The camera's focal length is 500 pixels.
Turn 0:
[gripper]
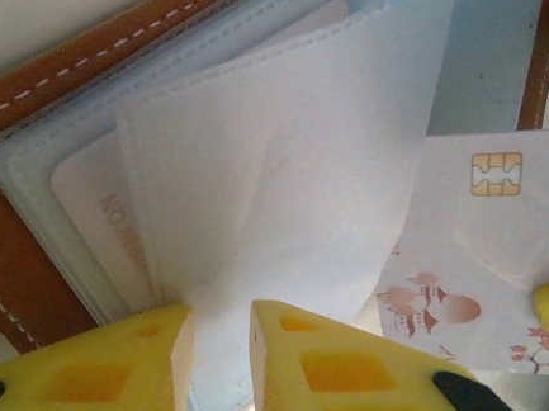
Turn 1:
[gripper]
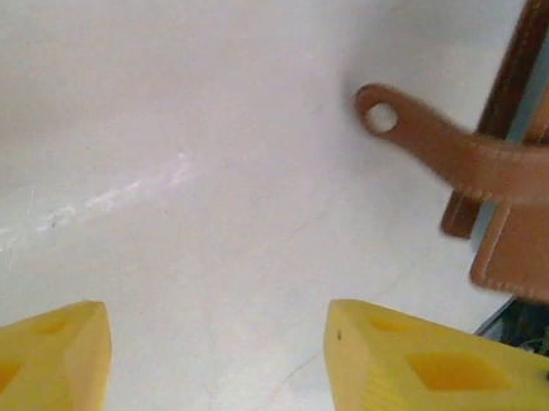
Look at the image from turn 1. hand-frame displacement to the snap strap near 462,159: right by 71 millimetres / up by 5 millimetres / forward by 57 millimetres
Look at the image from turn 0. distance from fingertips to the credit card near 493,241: 66 millimetres
